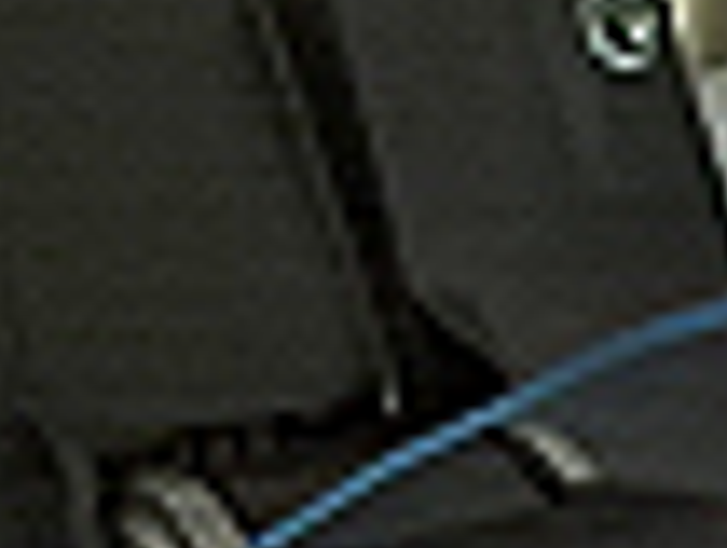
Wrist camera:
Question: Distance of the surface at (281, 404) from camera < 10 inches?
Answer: no

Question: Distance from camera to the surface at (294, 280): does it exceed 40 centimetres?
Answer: yes

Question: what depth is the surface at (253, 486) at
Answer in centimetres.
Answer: 41.8

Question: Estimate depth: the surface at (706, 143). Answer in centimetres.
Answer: 72.7

